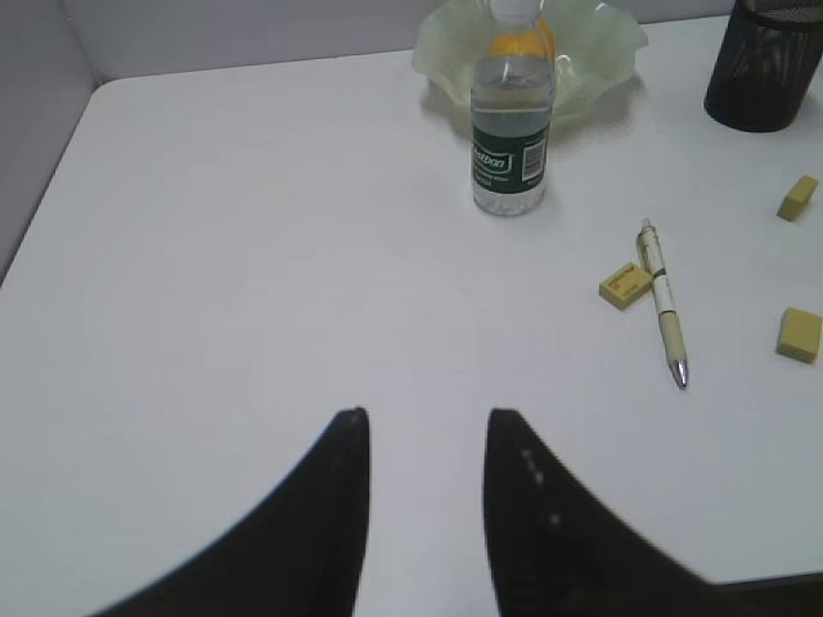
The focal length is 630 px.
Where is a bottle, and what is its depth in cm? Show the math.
Position in the image: (512, 89)
Edges: (472, 107), (552, 107)
Size in pixels = 552 - 472 = 80 px
Actual size ≈ 5.6 cm
Depth = focal length * actual size / size in pixels = 630 * 5.6 / 80 = 44.1 cm
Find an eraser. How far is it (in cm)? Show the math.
Position in the image: (630, 282)
Edges: (616, 273), (635, 298)
Size in pixels = sqrt((635 - 616)^2 + (298 - 273)^2) = 31 px
Actual size ≈ 2.2 cm
Depth = focal length * actual size / size in pixels = 630 * 2.2 / 31 = 44.7 cm
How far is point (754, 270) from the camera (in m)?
0.452
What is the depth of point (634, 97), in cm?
60.5
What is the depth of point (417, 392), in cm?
40.3
